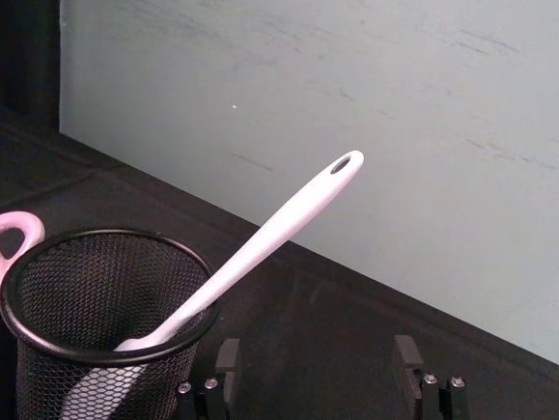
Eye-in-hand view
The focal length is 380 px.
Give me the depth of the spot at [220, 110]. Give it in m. 0.737m
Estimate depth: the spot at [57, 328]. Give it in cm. 20.6cm
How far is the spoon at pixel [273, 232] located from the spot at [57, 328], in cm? 13.5cm
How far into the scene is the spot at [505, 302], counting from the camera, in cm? 69.1cm
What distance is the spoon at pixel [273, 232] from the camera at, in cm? 16.6cm
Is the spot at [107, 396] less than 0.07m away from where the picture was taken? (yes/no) no
